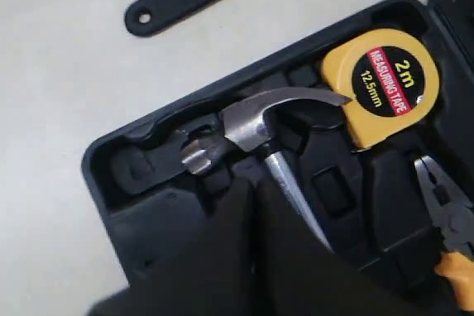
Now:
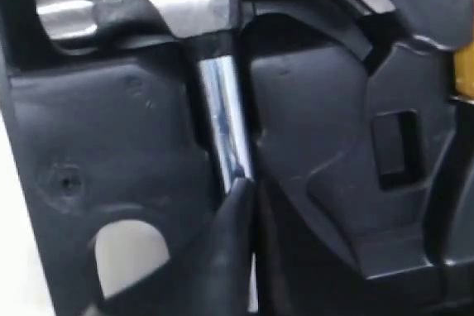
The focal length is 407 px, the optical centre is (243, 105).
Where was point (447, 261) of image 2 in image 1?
[384, 250]
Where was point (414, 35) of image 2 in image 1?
[313, 125]
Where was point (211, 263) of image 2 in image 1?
on the gripper
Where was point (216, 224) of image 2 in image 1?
on the gripper
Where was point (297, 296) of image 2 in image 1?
on the gripper
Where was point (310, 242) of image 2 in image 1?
on the gripper
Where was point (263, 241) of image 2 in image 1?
on the gripper
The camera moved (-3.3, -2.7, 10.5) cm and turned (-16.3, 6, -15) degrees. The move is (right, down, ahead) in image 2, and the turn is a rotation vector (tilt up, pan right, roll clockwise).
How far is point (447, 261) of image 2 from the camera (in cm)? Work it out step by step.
Match in image 1: (384, 250)
Lens distortion: small
With the camera's turn undone = (384, 250) rotated by (16.3, -6, 15) degrees = (307, 151)
Parallax in x = 307 - 447 = -140 px
Pixels from centre = 307 - 243 = 64 px
Depth = (focal length · move right - pixels from centre · move ahead) / parallax = (407 · (-3.3) - 64 · 10.5) / (-140) = (-1343.1 - 672) / (-140) = -2015.1 / (-140) = 14.4 cm
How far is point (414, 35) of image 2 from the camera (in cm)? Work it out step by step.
Match in image 1: (313, 125)
Lens distortion: small
With the camera's turn undone = (313, 125) rotated by (16.3, -6, 15) degrees = (279, 21)
Parallax in x = 279 - 414 = -135 px
Pixels from centre = 279 - 243 = 36 px
Depth = (focal length · move right - pixels from centre · move ahead) / parallax = (407 · (-3.3) - 36 · 10.5) / (-135) = (-1343.1 - 378) / (-135) = -1721.1 / (-135) = 12.7 cm
